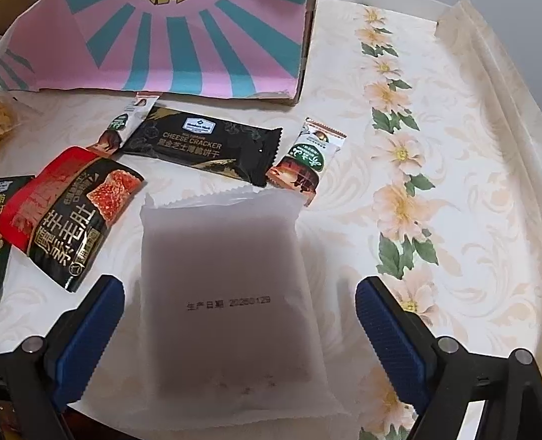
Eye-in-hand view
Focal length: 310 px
From the viewpoint of this photo, point (70, 11) is 12.9 centimeters away.
Looking at point (259, 143) and point (279, 226), the one further back is point (259, 143).
The range from the camera to point (461, 126) is 20.0 centimeters.
From the viewpoint of this photo, point (223, 273) is 11.0 centimeters away.
The distance between the lens and point (457, 275) is 14.5 centimeters.
By my estimate, point (145, 290) is 10.8 centimeters from the camera.
The segment joining point (461, 126) and point (145, 290) has a length of 24.0 centimeters.
